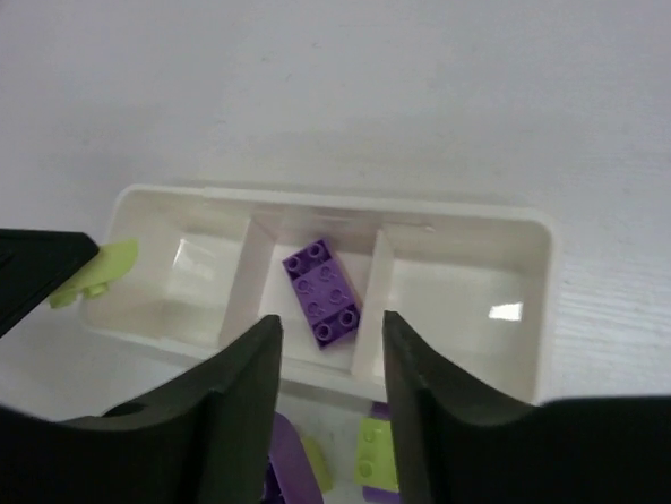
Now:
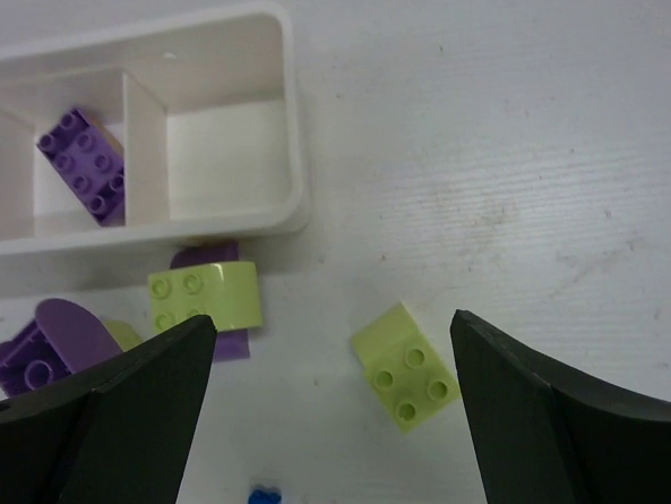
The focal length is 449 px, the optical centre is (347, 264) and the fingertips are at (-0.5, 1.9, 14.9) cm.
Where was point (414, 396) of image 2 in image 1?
out of view
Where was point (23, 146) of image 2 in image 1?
[265, 254]
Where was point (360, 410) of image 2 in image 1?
out of view
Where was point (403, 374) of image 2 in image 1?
out of view
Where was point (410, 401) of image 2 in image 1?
out of view
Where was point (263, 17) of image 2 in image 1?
[535, 224]
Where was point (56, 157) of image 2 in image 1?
[297, 279]
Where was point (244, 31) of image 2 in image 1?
[511, 228]
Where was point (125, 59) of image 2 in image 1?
[387, 220]
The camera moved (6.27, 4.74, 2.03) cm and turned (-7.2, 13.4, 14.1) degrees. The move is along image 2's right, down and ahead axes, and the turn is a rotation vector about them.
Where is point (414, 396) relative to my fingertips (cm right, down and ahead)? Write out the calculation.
Match in image 1: out of view, so can't triangulate
Estimated depth ≈ 18.6 cm
Right of the camera = (x − centre x) × depth ÷ focal length = (414 − 347) × 18.6 ÷ 449 = 2.8 cm
Down from the camera = (y − centre y) × depth ÷ focal length = (396 − 264) × 18.6 ÷ 449 = 5.5 cm
Offset = (right, down, depth) − fingertips = (2.8, 5.5, 18.6) − (-0.5, 1.9, 14.9) = (3.3, 3.6, 3.7) cm
Between the fingers? no
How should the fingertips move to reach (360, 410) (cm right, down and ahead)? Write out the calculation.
Match in image 1: out of view, so can't triangulate
Estimated depth ≈ 22.8 cm
Right of the camera = (x − centre x) × depth ÷ focal length = (360 − 347) × 22.8 ÷ 449 = 0.7 cm
Down from the camera = (y − centre y) × depth ÷ focal length = (410 − 264) × 22.8 ÷ 449 = 7.4 cm
Offset = (right, down, depth) − fingertips = (0.7, 7.4, 22.8) − (-0.5, 1.9, 14.9) = (1.2, 5.5, 7.9) cm
Between the fingers? no
